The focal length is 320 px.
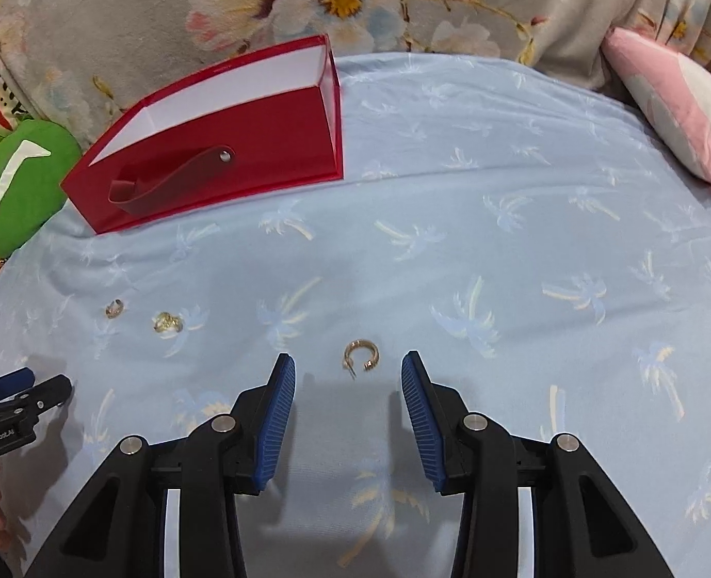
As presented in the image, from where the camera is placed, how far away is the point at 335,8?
0.361m

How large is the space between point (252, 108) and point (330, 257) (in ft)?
0.454

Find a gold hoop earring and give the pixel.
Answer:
(360,354)

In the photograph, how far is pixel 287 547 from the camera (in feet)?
0.336

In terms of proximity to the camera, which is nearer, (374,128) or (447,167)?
(447,167)

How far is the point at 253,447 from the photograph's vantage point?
2.89 inches

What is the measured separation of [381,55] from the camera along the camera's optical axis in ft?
1.307

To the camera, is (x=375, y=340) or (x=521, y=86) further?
(x=521, y=86)

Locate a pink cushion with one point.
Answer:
[682,118]

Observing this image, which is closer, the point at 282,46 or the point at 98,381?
the point at 98,381

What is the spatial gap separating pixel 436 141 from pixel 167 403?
33.7cm

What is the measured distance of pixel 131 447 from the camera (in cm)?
6.2

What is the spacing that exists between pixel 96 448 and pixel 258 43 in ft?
1.910

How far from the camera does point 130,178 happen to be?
0.822ft

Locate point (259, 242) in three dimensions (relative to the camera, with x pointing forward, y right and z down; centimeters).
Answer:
(23.5, -7.3, -3.6)

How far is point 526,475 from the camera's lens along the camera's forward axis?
6.5 centimetres

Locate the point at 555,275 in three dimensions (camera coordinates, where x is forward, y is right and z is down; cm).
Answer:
(17.8, 13.0, -0.8)

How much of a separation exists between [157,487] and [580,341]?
0.652 ft

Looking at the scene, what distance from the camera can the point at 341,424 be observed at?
0.459 feet
